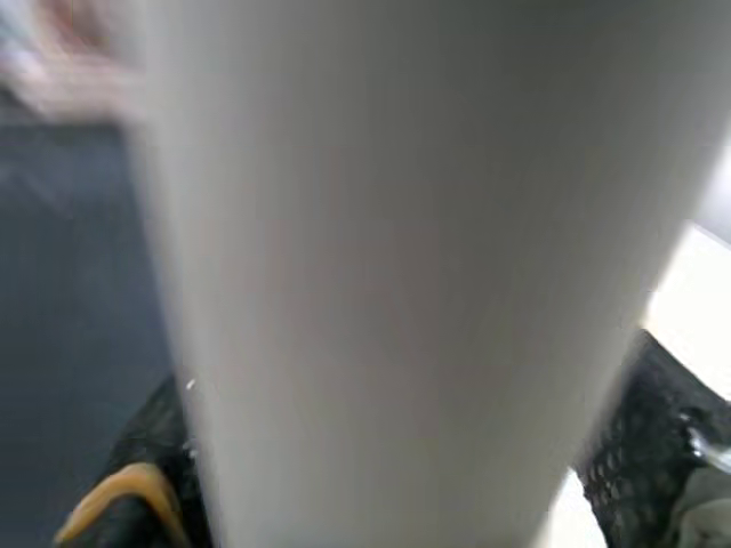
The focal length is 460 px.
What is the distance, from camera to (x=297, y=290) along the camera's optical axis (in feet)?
0.239

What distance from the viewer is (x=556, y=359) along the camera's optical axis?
0.223 ft

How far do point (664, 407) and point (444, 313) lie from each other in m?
0.034

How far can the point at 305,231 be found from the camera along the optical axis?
0.226 feet

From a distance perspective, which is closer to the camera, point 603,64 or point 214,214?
point 603,64

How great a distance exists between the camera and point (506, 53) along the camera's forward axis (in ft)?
0.168

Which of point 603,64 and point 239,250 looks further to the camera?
point 239,250

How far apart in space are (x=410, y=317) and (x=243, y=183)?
0.033 m

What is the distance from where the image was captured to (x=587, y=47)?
50mm

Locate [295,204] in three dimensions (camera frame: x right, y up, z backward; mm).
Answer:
(-11, 9, -68)

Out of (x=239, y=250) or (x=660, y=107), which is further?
(x=239, y=250)

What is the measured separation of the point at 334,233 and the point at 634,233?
0.041 meters

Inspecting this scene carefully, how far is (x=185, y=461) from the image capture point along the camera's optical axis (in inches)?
2.54

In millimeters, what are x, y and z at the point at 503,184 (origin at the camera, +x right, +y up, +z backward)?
(17, 11, -59)

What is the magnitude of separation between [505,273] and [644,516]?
40 mm

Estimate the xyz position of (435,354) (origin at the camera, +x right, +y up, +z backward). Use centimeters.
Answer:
(1.0, -1.3, -6.8)

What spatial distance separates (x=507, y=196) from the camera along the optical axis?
0.195 feet

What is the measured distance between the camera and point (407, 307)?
68 millimetres

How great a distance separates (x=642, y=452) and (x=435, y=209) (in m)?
0.045

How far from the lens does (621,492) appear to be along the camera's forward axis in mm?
67
